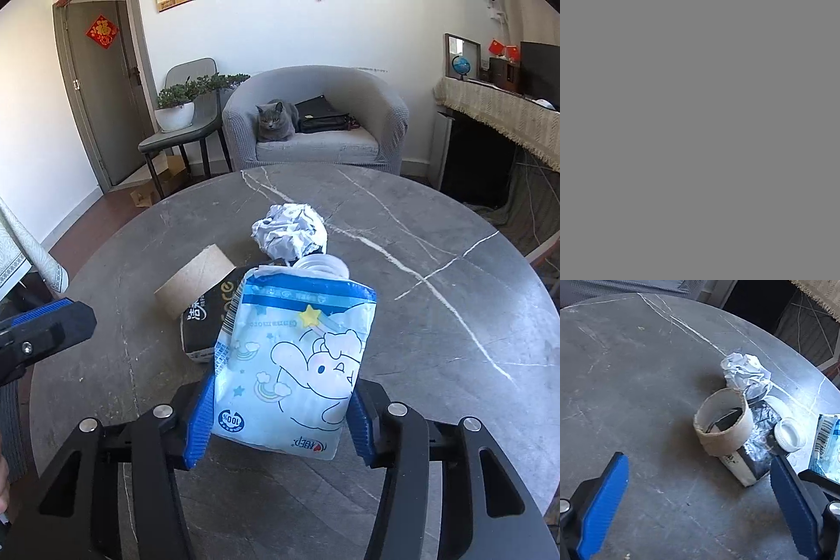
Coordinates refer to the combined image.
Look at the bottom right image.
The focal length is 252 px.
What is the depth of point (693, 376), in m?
0.252
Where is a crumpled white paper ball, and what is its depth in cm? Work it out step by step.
Pixel: (748, 375)
Edge pixels: (728, 355), (763, 397)
Apparent span = sqrt((763 - 728)^2 + (397 - 355)^2) = 55 px
True span ≈ 5.6 cm
Depth = focal length * true span / apparent span = 252 * 5.6 / 55 = 25.7 cm
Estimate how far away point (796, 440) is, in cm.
20.5
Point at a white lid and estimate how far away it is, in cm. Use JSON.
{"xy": [789, 434], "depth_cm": 20.5}
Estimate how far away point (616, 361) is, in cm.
22.0
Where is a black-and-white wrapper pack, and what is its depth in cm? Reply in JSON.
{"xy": [752, 452], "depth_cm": 17.8}
